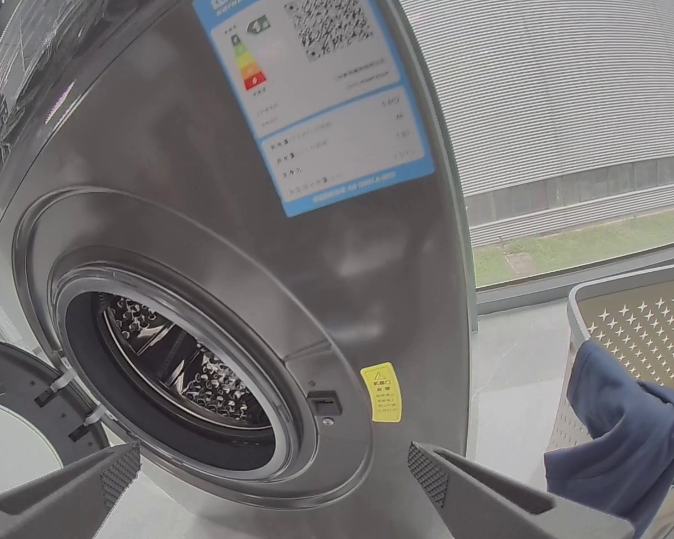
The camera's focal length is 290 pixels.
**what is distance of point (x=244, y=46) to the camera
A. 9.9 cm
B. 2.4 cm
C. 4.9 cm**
A.

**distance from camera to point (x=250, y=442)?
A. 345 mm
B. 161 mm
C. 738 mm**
A.

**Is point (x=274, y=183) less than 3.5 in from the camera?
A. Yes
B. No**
B.

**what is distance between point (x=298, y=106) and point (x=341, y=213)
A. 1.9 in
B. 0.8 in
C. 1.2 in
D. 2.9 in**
A.

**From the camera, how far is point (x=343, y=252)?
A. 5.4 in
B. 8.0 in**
A.

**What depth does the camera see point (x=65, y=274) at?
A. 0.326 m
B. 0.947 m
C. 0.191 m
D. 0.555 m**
C.

